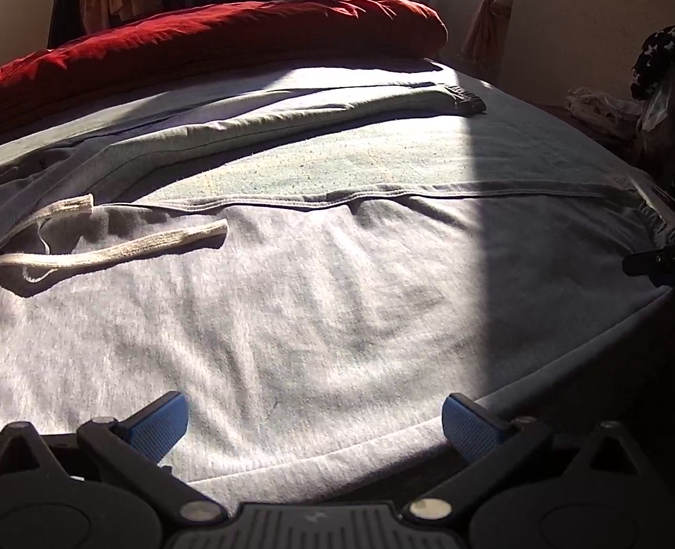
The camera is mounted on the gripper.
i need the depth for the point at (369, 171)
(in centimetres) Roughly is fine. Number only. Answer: 36
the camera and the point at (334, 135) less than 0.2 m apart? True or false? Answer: False
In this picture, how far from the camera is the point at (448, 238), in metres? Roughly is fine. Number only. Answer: 0.28
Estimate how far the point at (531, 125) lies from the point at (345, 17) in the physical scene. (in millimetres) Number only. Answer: 515
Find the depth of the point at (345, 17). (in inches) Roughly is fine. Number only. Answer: 31
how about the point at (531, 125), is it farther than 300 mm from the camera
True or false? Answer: True
